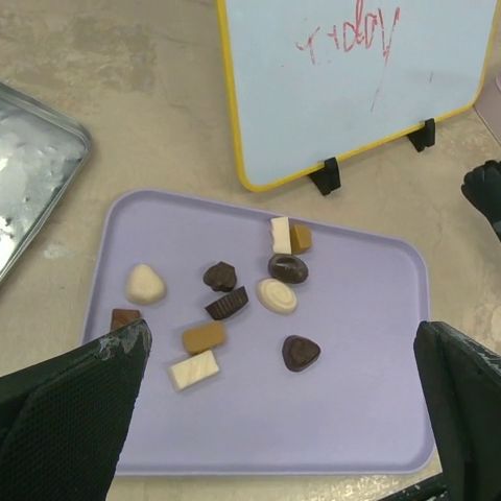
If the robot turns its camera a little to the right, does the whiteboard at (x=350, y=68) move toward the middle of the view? Yes.
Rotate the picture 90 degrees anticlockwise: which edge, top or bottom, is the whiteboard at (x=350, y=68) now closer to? Top.
